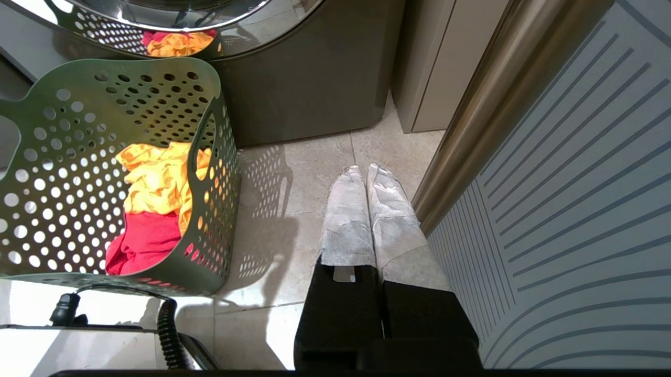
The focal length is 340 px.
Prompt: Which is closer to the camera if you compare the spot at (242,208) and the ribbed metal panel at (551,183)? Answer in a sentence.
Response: Between the spot at (242,208) and the ribbed metal panel at (551,183), the one that comes first in depth is the ribbed metal panel at (551,183).

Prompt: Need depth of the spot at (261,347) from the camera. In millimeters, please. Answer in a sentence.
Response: In camera coordinates, the spot at (261,347) has a depth of 638 mm.

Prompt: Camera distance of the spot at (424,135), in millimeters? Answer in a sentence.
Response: The photo places the spot at (424,135) at a depth of 852 mm.

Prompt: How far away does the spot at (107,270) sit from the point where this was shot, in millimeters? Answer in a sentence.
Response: The camera sees the spot at (107,270) at a depth of 626 mm.

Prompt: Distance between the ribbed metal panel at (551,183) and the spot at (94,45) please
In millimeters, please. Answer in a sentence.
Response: In the real scene, the ribbed metal panel at (551,183) and the spot at (94,45) are separated by 631 mm, point to point.

